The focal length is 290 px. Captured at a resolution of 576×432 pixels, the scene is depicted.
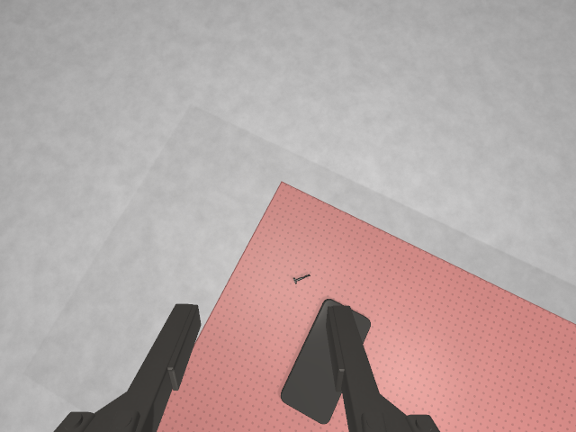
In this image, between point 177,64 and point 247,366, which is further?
point 177,64

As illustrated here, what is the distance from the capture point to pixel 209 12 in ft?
4.111

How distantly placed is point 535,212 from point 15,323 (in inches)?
76.20

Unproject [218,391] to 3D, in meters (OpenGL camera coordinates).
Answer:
(-0.097, -0.242, -0.396)

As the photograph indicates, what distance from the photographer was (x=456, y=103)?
1.150 m

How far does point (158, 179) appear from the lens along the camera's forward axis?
1.115 meters

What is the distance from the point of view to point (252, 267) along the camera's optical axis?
1.399 ft

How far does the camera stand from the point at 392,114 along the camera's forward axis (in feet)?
3.762

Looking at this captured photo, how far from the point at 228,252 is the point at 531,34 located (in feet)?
5.050

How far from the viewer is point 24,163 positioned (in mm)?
1138

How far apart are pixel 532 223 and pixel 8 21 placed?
232.1cm

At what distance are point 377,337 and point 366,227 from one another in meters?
0.157

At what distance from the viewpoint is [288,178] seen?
1.105 meters

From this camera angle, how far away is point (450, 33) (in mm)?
1211

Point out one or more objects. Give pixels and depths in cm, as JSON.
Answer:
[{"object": "bolt", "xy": [301, 278], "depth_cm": 41.6}, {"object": "phone", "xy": [316, 370], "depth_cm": 39.1}]

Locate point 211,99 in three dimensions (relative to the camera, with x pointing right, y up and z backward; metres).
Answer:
(-0.316, 0.478, -1.175)

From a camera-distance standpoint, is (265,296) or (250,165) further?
(250,165)

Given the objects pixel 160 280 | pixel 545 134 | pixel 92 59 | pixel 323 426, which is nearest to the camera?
pixel 323 426
